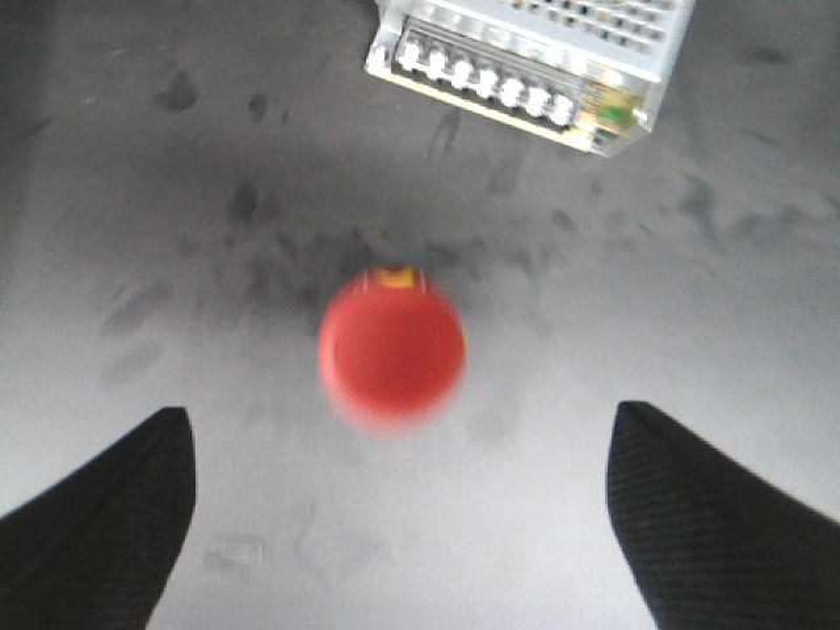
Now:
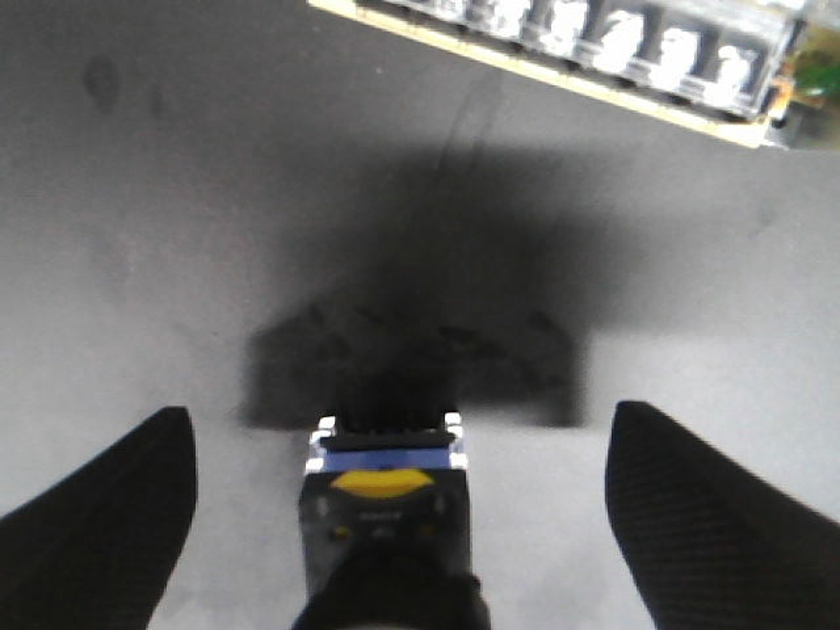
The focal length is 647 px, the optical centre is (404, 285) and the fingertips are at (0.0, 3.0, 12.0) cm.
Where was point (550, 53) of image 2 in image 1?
[481, 95]
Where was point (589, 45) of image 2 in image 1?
[498, 92]
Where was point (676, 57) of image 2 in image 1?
[537, 98]
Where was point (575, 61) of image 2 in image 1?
[492, 99]
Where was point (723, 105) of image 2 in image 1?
[562, 123]
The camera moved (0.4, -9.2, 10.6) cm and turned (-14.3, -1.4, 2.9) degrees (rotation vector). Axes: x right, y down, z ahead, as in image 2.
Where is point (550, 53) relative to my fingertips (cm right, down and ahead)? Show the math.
In image 1: (481, 95)
Lens distortion: small
Without the rotation = (481, 95) rotated by (14.3, 1.4, -2.9) degrees = (492, -104)
Parallax in y = -104 - 53 = -157 px
Pixels from centre = -104 - 285 = -389 px
Depth = (focal length * move down - pixels from centre * move ahead) / parallax = (647 * (-9.2) - (-389) * 10.6) / (-157) = (-5952.4 - (-4123.4)) / (-157) = -1829 / (-157) = 11.6 cm
Right of the camera = (x - centre x) * depth / focal length = (550 - 404) * 11.6 / 647 = 2.6 cm
Down from the camera = (y - centre y) * depth / focal length = (53 - 285) * 11.6 / 647 = -4.2 cm
From the fingertips = (right, down, depth) - fingertips = (2.6, -4.2, 11.6) - (0.0, 3.0, 12.0) = (2.6, -7.2, -0.4) cm
Is that point where the fingertips would close? no
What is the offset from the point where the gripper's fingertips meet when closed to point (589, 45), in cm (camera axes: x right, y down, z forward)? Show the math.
In image 1: (498, 92)
Lens distortion: small
Without the rotation = (498, 92) rotated by (14.3, 1.4, -2.9) degrees = (511, -109)
Parallax in y = -109 - 45 = -154 px
Pixels from centre = -109 - 285 = -394 px
Depth = (focal length * move down - pixels from centre * move ahead) / parallax = (647 * (-9.2) - (-394) * 10.6) / (-154) = (-5952.4 - (-4176.4)) / (-154) = -1776 / (-154) = 11.5 cm
Right of the camera = (x - centre x) * depth / focal length = (589 - 404) * 11.5 / 647 = 3.3 cm
Down from the camera = (y - centre y) * depth / focal length = (45 - 285) * 11.5 / 647 = -4.3 cm
From the fingertips = (right, down, depth) - fingertips = (3.3, -4.3, 11.5) - (0.0, 3.0, 12.0) = (3.3, -7.3, -0.5) cm
Is that point where the fingertips would close? no
